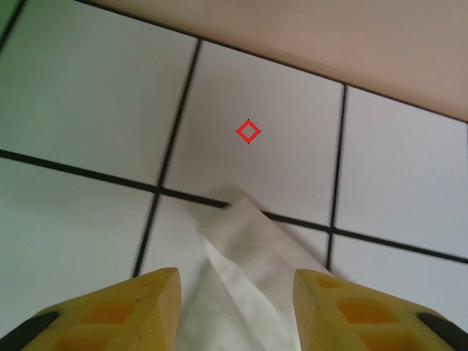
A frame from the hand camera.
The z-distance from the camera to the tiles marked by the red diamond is 6.7 in.
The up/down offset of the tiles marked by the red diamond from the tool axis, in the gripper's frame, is 0.8 in up.
